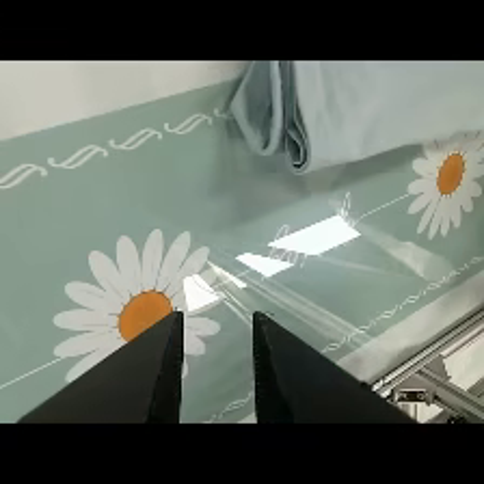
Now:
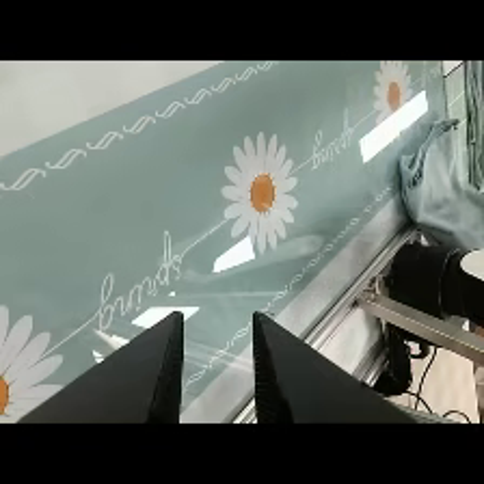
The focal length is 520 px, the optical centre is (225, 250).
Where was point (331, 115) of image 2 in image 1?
out of view
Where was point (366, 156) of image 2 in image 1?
out of view
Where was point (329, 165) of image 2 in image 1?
out of view
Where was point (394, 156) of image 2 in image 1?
out of view
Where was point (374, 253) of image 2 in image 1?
out of view
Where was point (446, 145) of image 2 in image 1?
out of view
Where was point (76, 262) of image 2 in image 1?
[258, 205]
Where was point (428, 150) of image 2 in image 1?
out of view
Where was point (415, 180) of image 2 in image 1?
out of view
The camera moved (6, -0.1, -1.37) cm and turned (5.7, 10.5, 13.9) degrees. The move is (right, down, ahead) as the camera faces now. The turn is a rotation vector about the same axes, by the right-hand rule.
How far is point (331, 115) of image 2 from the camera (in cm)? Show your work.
Match in image 1: out of view, so can't triangulate
Estimated depth ≈ 60.0 cm
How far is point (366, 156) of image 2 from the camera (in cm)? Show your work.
Match in image 1: out of view, so can't triangulate
Estimated depth ≈ 66.8 cm
